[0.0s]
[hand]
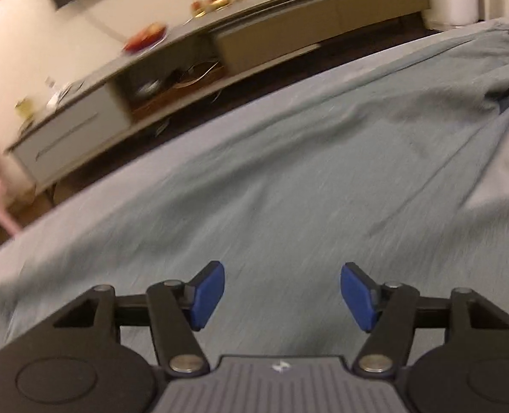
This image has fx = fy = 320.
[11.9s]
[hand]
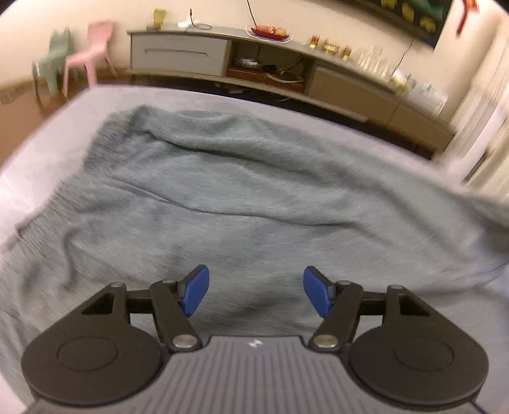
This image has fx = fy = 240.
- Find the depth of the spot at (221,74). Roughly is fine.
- Roughly 117 centimetres.
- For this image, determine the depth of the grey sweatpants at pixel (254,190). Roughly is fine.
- Approximately 27 centimetres.
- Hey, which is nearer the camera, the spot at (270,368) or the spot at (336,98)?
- The spot at (270,368), it seems.
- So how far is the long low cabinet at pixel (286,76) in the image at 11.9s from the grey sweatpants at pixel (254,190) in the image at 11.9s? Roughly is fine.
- Around 132 centimetres.
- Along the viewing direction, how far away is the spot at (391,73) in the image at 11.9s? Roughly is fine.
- About 125 centimetres from the camera.
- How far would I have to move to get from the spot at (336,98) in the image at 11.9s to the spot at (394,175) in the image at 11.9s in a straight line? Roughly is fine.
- I get 108 centimetres.
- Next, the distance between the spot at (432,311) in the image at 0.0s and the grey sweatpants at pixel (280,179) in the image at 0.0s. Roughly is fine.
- About 21 centimetres.
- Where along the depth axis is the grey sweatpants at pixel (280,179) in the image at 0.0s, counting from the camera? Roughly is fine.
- Its depth is about 28 centimetres.
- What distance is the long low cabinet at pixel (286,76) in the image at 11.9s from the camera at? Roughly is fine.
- Depth: 127 centimetres.
